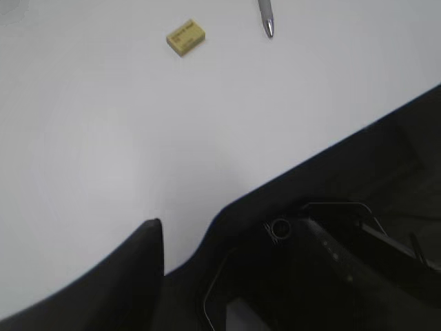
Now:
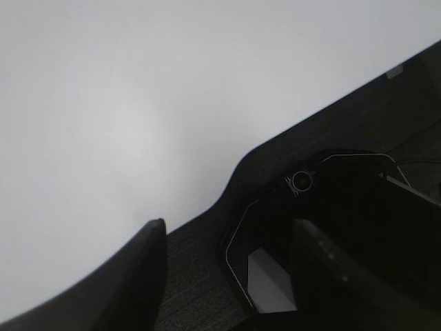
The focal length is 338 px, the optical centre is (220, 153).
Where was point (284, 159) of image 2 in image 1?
[264, 205]
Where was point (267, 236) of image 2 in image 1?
[246, 285]
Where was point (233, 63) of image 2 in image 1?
[212, 123]
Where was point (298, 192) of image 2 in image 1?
[277, 239]
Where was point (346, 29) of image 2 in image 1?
[314, 96]
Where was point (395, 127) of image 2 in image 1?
[370, 176]
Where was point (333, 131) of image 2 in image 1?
[311, 179]
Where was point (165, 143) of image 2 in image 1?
[145, 196]
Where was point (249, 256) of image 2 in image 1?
[228, 305]
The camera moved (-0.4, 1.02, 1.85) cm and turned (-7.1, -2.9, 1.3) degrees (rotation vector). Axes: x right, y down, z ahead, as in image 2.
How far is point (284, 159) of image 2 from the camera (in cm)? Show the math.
Same point in image 1: (264, 205)
Lens distortion: small
Corrected for the turn = (264, 205) rotated by (7.1, 2.9, -1.3) degrees = (282, 162)
Shift in y = 162 - 159 = 3 px, too small to triangulate
Depth ≈ 102.9 cm
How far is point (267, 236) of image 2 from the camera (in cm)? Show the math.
Same point in image 1: (246, 285)
Lens distortion: small
Corrected for the turn = (246, 285) rotated by (7.1, 2.9, -1.3) degrees = (264, 238)
Shift in x = 264 - 267 = -3 px, too small to triangulate
Depth ≈ 84.7 cm
